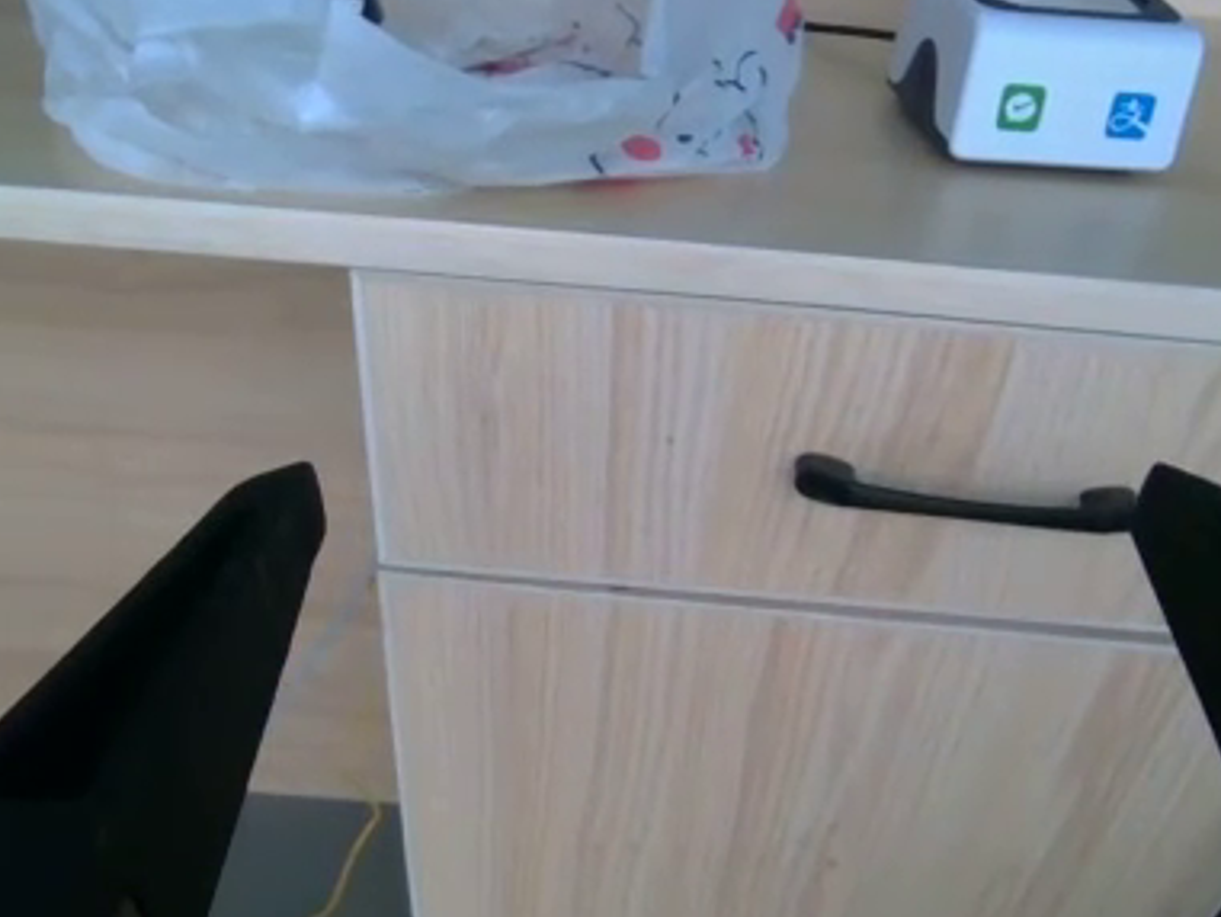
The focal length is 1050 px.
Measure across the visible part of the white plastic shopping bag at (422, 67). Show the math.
Real size ≈ 28.1 cm
Opposite edges: (49, 67), (799, 67)
Apparent size = 799 - 49 = 750 px
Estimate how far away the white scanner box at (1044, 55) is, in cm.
43.4
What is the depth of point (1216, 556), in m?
0.110
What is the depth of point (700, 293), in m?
0.349
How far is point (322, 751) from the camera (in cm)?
120.6
